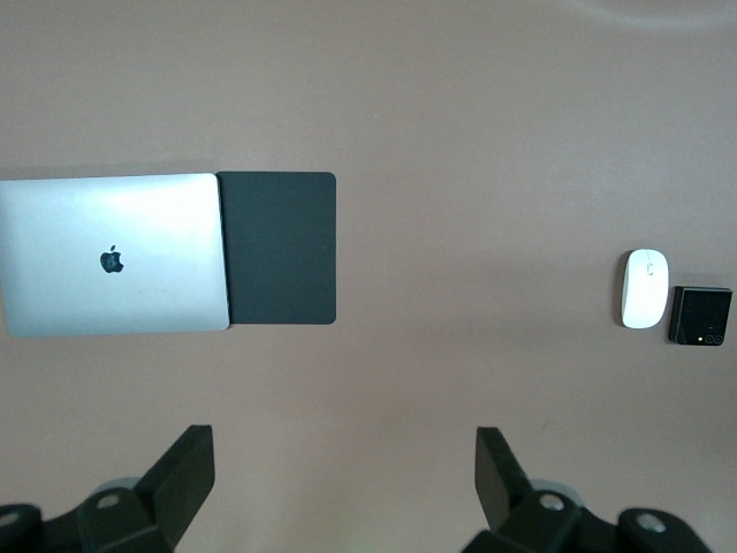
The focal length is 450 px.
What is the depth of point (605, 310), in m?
0.641
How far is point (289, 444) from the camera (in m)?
0.653
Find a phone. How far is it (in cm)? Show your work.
Position in the image: (700, 316)
Edges: (698, 344), (701, 287)
Apparent size = √((701 − 698)² + (344 − 287)²) = 57 px
Actual size ≈ 8.5 cm
Depth = focal length × actual size ÷ apparent size = 450 × 8.5 ÷ 57 = 67.1 cm
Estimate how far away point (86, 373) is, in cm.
62.7
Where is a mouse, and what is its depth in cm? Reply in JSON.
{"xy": [645, 288], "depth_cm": 61.1}
